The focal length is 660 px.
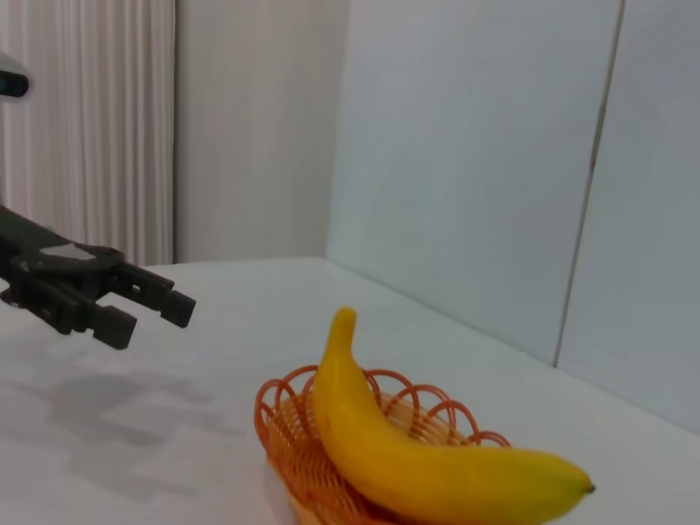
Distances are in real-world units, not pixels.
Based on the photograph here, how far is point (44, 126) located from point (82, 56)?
0.674ft

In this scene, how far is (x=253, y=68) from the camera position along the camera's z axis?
153.7cm

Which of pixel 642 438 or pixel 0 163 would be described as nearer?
pixel 642 438

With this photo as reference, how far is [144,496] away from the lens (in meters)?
0.363

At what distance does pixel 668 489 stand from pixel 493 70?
401 mm

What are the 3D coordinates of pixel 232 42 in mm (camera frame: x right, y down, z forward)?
(-303, -539, 1618)

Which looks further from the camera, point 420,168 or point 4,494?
point 420,168

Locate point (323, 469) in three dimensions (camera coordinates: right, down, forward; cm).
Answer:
(-1.8, 10.8, 35.0)

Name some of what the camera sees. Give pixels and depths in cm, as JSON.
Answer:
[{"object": "curtain", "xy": [89, 121], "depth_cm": 178.0}]

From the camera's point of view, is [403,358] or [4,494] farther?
[403,358]

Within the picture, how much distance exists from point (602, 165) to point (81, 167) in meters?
1.579

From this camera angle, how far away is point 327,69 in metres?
1.271

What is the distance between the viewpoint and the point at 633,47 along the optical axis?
521 mm

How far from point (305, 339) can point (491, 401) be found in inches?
7.10

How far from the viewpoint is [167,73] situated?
1908mm

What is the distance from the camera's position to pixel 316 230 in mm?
1338

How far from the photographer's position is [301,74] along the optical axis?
1.356 meters

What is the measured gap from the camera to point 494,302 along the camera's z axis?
25.56 inches
